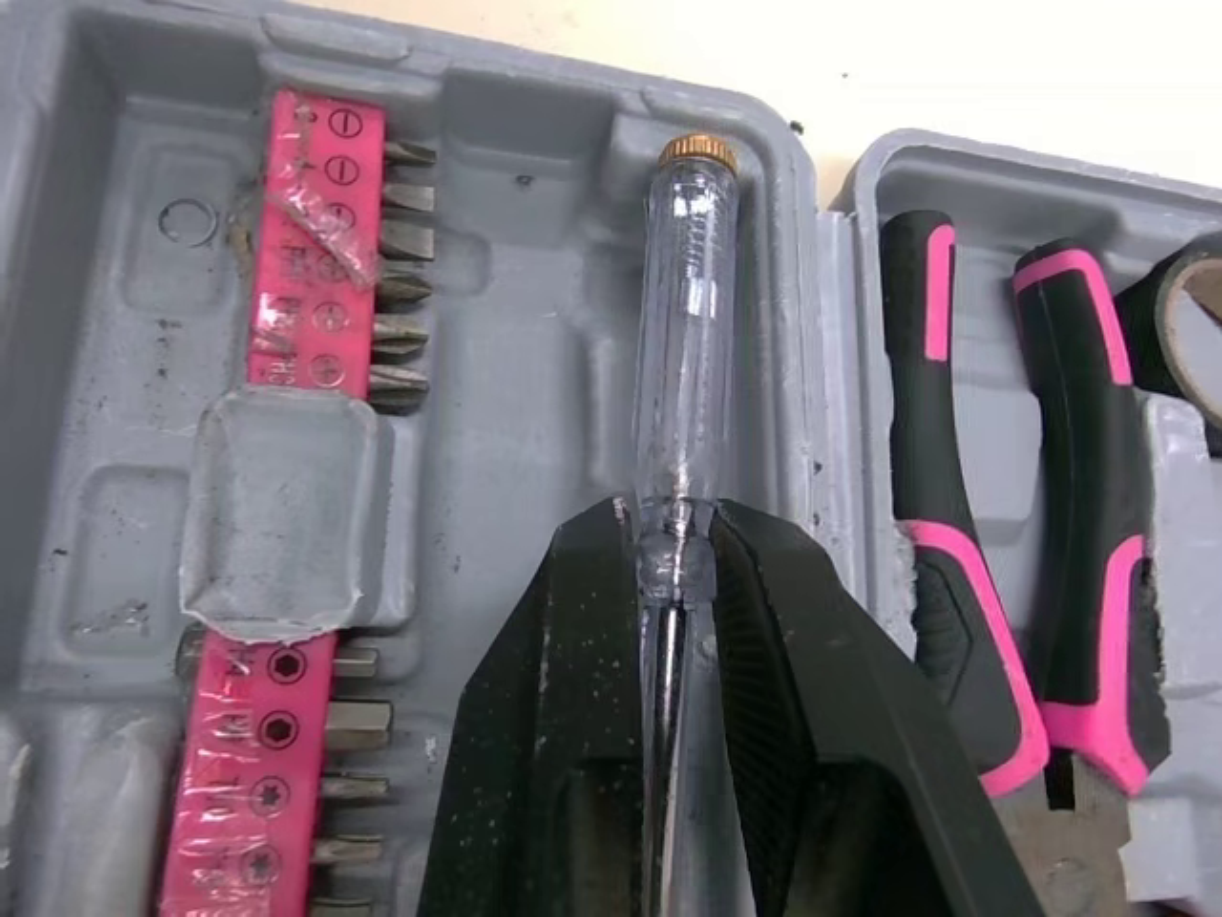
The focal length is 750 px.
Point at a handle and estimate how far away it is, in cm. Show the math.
Location: (969, 660)
Endpoints: (894, 219), (999, 794)
Span in pixels = √((999 − 894)² + (794 − 219)²) = 585 px
Real span ≈ 9.7 cm
Distance = focal length × real span / span in pixels = 750 × 9.7 / 585 = 12.4 cm
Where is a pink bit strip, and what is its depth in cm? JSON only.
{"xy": [936, 535], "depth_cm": 11.9}
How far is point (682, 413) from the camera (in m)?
0.104
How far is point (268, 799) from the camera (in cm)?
9.2
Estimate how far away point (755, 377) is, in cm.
11.9
